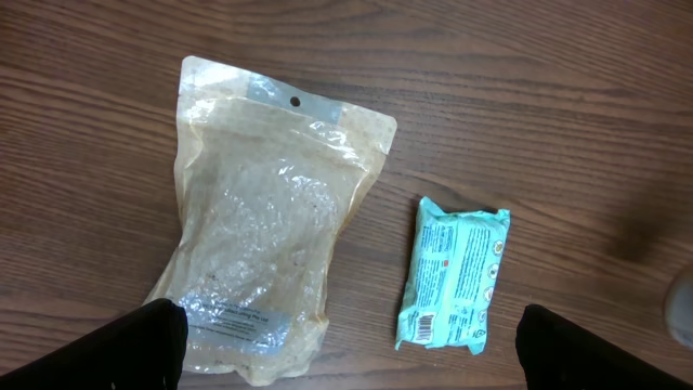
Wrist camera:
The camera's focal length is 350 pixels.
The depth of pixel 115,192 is 26.5 centimetres.
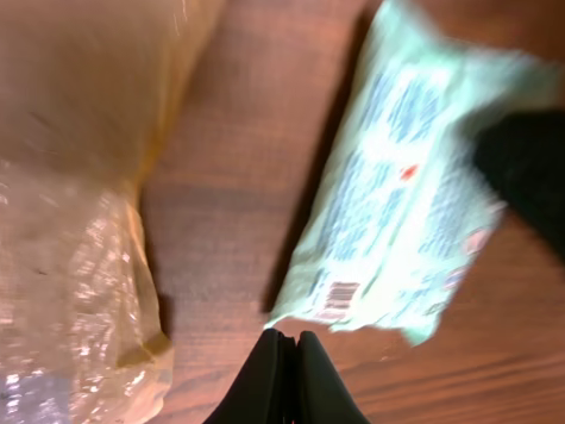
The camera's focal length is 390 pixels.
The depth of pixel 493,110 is 15.2 centimetres.
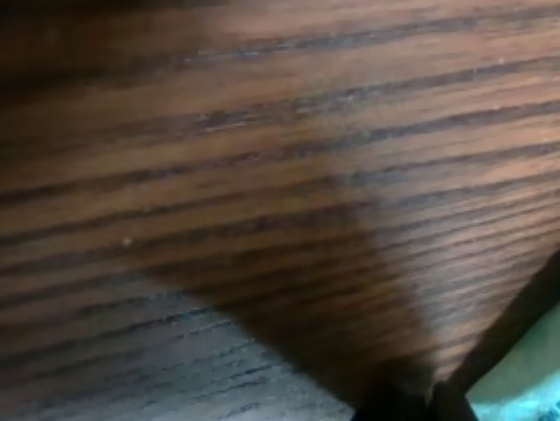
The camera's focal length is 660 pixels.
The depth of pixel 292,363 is 8.5 centimetres.
